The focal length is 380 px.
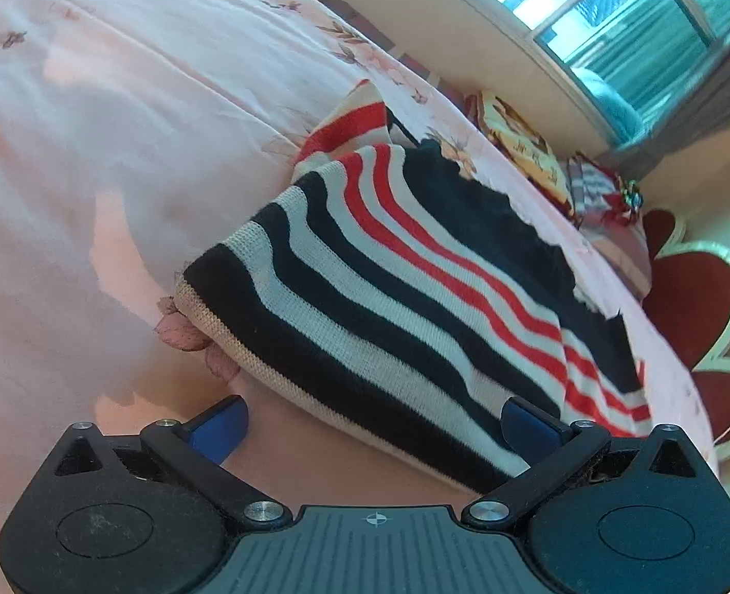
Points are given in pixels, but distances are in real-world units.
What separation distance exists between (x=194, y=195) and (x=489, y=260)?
204mm

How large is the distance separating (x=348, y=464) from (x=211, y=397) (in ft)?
0.20

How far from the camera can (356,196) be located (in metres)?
0.21

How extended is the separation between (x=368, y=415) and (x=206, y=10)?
0.37 metres

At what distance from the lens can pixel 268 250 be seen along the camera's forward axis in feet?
0.47

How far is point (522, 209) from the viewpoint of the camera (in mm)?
415

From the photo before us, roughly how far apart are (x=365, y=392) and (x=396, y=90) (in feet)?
1.15

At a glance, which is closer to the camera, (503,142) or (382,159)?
(382,159)

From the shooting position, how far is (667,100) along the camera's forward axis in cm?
131.7

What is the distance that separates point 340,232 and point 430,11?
1784mm

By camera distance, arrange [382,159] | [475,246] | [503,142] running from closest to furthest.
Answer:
[382,159] → [475,246] → [503,142]

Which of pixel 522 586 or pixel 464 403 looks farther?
pixel 464 403

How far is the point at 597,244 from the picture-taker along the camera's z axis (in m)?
1.22

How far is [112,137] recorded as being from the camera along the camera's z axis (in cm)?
15.8

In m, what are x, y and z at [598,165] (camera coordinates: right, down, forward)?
(1.088, -0.628, 1.487)

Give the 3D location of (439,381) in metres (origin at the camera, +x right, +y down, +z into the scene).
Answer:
(0.034, 0.038, 0.168)

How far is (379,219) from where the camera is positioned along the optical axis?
0.22m

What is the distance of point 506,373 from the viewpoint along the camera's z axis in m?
0.20

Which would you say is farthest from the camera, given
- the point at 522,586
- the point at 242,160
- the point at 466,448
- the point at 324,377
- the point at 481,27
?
the point at 481,27

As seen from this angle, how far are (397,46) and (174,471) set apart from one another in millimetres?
1877

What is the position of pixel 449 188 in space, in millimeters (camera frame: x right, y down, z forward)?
(68, -89, 299)

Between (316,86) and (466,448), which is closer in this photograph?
(466,448)

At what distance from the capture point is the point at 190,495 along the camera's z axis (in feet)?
0.20
